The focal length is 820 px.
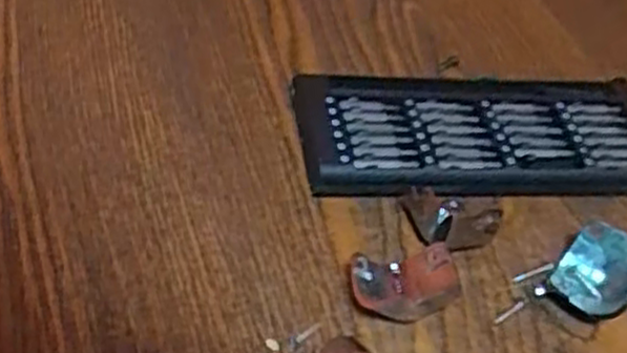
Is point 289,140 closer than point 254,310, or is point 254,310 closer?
point 254,310

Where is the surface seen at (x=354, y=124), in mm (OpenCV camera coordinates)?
(16, -21, 325)

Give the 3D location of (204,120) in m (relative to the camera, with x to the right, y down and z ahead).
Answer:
(-0.045, -0.023, 0.335)

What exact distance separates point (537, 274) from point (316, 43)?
0.145 meters

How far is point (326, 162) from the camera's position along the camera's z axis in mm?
311

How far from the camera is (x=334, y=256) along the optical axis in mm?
304

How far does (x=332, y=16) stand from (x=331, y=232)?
12.3 cm

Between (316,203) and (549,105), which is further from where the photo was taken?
(549,105)

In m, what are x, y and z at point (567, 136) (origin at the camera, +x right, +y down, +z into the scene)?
(0.105, -0.017, 0.345)

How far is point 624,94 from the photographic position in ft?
1.200

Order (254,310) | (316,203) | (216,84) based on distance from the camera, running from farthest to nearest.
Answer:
1. (216,84)
2. (316,203)
3. (254,310)

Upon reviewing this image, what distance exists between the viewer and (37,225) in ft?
0.985

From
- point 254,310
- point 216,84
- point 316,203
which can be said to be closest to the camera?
point 254,310

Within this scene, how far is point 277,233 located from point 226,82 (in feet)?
0.264

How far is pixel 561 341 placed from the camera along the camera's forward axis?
0.971 ft

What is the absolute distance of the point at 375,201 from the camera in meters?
0.322

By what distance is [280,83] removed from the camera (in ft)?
1.179

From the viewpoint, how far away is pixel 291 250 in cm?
30.3

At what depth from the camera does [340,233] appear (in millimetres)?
312

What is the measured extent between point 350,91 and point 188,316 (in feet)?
0.382

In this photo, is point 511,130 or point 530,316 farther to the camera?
point 511,130

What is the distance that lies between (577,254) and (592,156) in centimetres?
4.9

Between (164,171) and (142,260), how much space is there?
0.134ft
